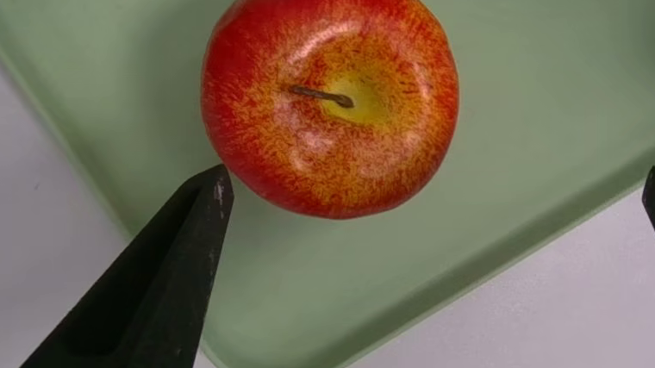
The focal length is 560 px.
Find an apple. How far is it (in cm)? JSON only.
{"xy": [331, 80], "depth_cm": 15.5}
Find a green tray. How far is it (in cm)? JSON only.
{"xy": [641, 7], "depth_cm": 23.6}
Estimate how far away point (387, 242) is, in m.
0.23
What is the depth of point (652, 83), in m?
0.24
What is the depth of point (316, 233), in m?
0.22
